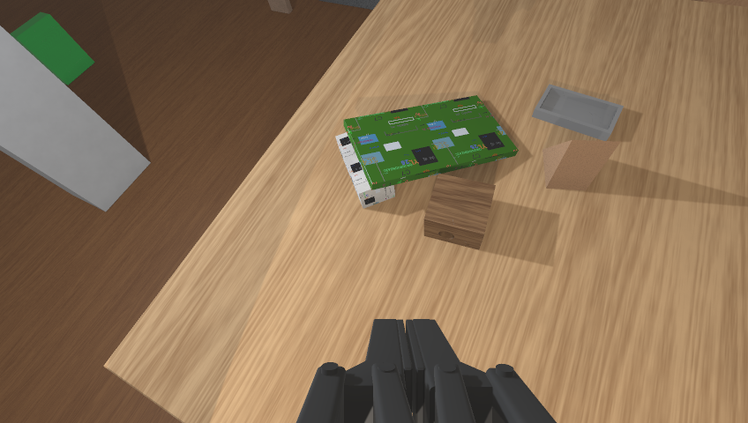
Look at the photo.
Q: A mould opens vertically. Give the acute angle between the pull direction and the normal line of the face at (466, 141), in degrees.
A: Approx. 12°.
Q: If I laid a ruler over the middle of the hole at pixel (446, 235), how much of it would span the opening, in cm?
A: Approx. 2.1 centimeters.
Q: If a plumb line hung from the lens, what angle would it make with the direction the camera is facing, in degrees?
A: Approx. 30°.
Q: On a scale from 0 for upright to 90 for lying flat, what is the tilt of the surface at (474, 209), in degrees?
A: Approx. 90°.
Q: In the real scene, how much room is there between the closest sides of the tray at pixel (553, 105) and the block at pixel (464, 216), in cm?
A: Approx. 18.5 centimeters.
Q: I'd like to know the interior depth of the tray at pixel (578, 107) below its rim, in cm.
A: Approx. 1.1 centimeters.
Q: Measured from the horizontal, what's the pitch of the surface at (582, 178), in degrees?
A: Approx. 90°.
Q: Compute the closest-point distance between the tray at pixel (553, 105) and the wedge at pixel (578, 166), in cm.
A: Approx. 3.4 centimeters.
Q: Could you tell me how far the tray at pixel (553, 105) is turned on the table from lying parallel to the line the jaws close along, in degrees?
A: Approx. 33°.
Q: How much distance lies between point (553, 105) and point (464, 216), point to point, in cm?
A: Approx. 28.4 centimeters.
